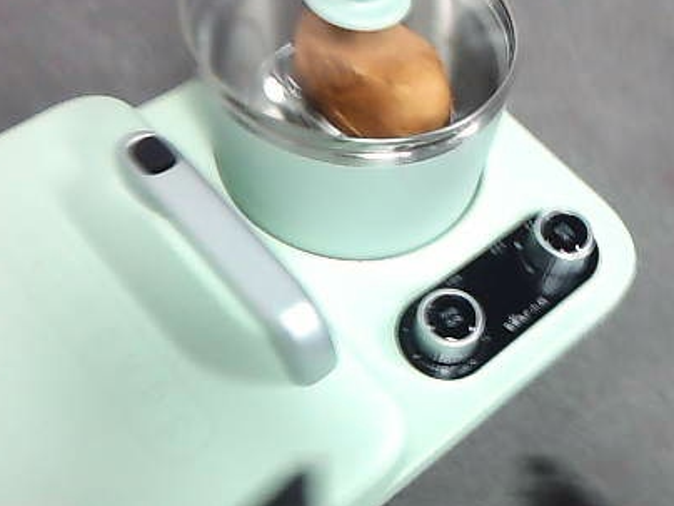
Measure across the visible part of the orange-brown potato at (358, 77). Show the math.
True span ≈ 8.2 cm
Edge pixels: (293, 67), (451, 92)
Apparent span = √((451 − 293)² + (92 − 67)²) = 160 px
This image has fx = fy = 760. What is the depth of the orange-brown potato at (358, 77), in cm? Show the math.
Depth = focal length × true span ÷ apparent span = 760 × 8.2 ÷ 160 = 38.9 cm
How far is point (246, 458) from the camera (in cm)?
31.9
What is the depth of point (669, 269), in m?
0.495
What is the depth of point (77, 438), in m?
0.313
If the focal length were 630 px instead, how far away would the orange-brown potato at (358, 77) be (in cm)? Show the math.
Depth = focal length × true span ÷ apparent span = 630 × 8.2 ÷ 160 = 32.3 cm
